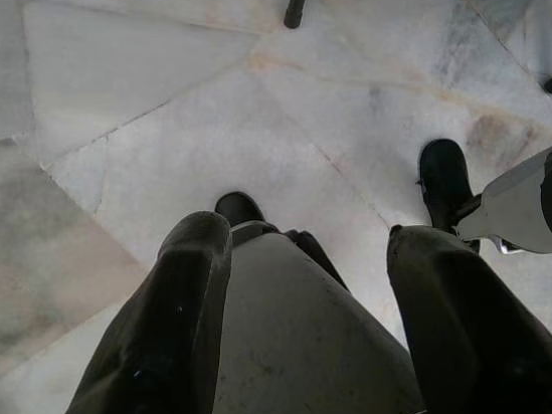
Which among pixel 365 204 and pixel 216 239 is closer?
pixel 216 239

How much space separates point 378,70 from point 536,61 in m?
0.25

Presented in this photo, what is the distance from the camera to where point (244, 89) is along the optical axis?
604mm

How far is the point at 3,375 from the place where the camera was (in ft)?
2.08

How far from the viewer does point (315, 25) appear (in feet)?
1.97

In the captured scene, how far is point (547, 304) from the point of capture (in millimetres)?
679

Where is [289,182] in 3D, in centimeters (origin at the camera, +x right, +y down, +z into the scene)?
(2.0, -3.8, 62.9)

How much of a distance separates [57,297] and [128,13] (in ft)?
1.44

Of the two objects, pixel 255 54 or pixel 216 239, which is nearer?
pixel 216 239

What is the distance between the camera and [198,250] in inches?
2.92

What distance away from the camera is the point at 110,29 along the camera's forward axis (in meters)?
0.58

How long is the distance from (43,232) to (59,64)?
25.0 centimetres

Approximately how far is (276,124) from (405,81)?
211 millimetres

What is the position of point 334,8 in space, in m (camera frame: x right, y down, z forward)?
(0.087, -0.297, 0.597)

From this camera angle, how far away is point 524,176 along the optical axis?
0.40 m

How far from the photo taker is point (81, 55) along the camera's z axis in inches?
22.80

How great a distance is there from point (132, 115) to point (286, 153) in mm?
236

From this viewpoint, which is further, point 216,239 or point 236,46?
point 236,46

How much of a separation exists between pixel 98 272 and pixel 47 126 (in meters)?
0.23

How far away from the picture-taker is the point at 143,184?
610 millimetres

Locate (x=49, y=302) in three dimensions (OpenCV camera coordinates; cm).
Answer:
(-34.7, 14.7, 62.3)
